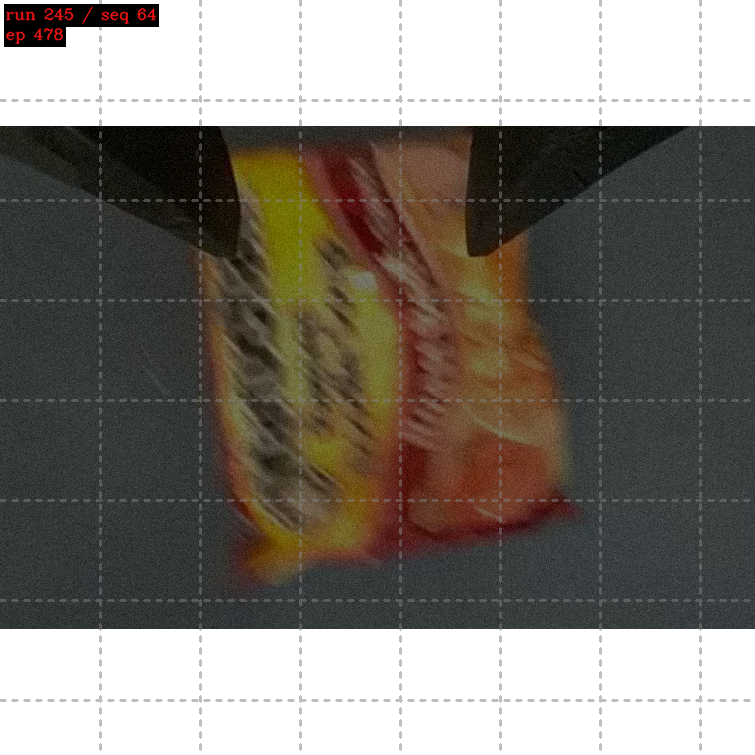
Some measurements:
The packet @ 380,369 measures 9.3 centimetres across.
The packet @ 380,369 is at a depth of 15.5 centimetres.
